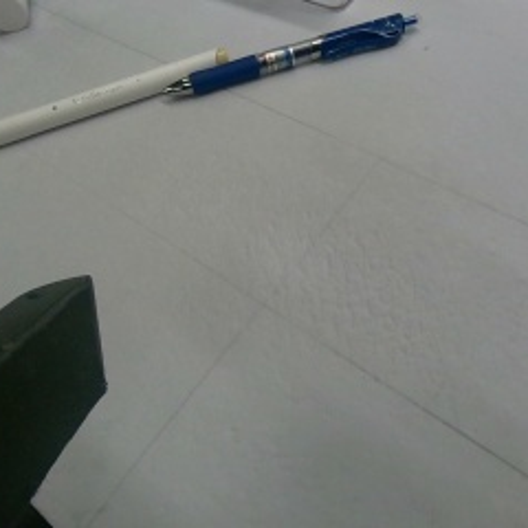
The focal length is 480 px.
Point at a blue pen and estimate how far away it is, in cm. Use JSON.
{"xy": [375, 36], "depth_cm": 26.3}
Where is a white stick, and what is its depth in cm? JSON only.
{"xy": [146, 84], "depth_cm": 26.5}
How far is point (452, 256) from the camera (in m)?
0.198
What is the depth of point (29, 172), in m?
0.253
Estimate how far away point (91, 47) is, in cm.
30.1
